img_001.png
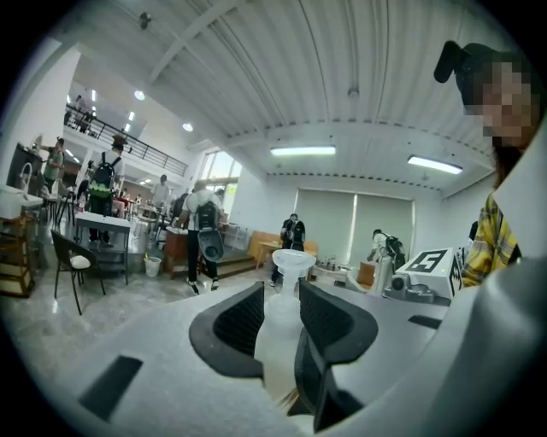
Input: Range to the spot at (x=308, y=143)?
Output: It's roughly 2.39 meters from the lens.
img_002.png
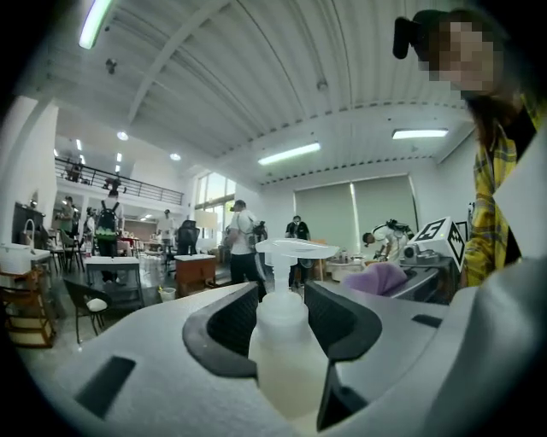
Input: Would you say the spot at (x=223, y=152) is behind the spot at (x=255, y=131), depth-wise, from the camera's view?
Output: yes
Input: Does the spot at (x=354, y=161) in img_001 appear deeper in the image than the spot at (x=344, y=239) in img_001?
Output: no
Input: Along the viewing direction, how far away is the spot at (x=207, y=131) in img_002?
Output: Somewhere near 1.89 meters.
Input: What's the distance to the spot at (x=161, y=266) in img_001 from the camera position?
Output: Its depth is about 1.66 meters.
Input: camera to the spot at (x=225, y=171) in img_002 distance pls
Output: Approximately 3.02 meters.
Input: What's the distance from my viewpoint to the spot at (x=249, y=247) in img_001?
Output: Approximately 4.04 meters.
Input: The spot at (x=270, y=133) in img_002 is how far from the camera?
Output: Its depth is about 2.10 meters.
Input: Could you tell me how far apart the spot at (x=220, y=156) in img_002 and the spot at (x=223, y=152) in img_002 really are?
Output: My estimate is 0.14 meters.
